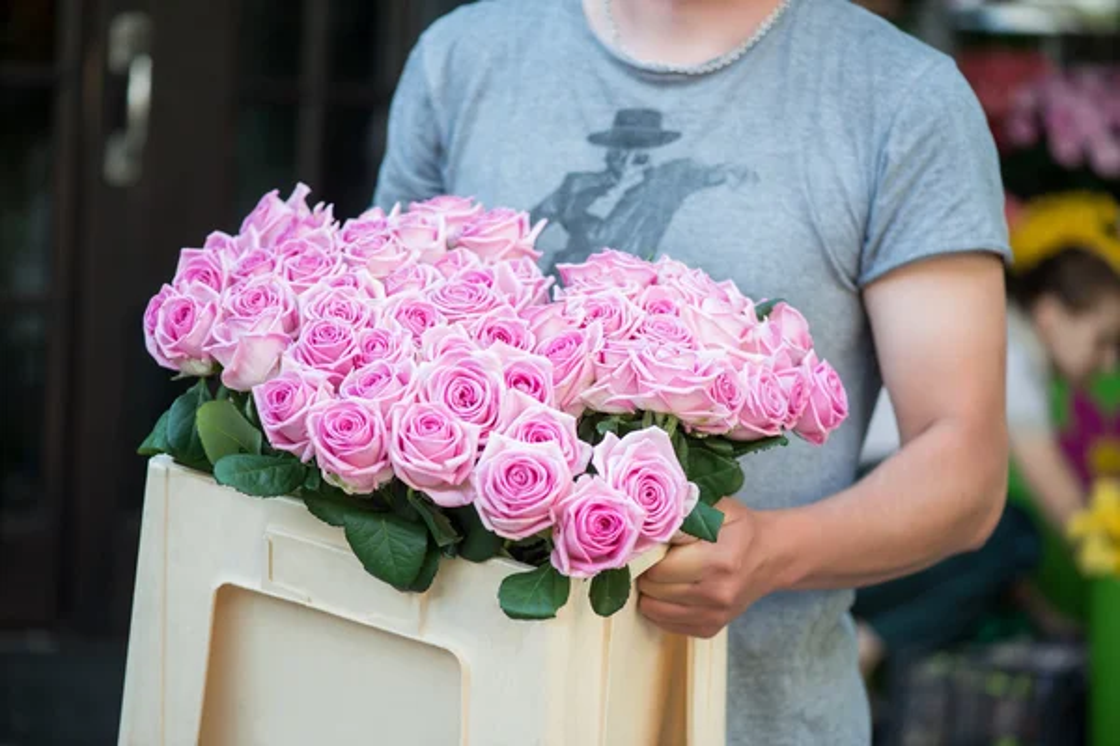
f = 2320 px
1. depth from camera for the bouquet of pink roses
1.54 metres.
